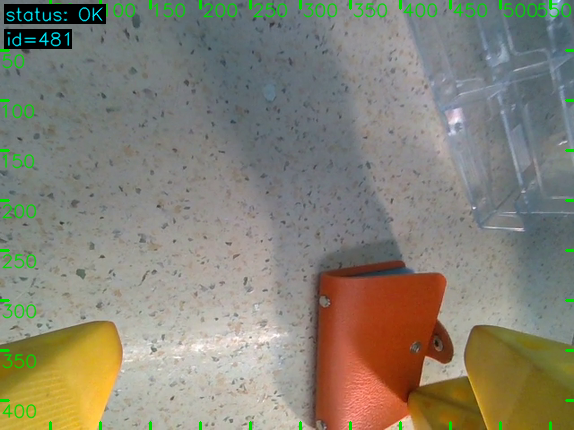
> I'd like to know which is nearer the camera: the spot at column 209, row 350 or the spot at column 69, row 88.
the spot at column 69, row 88
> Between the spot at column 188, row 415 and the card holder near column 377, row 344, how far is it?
0.107 meters
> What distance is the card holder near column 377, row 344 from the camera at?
0.200 meters
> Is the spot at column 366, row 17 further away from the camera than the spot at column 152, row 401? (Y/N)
Y
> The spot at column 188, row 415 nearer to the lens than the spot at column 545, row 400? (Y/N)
N
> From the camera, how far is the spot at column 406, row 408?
0.222 meters
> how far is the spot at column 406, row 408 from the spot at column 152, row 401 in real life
0.157 meters
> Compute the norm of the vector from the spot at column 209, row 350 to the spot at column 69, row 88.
0.131 meters
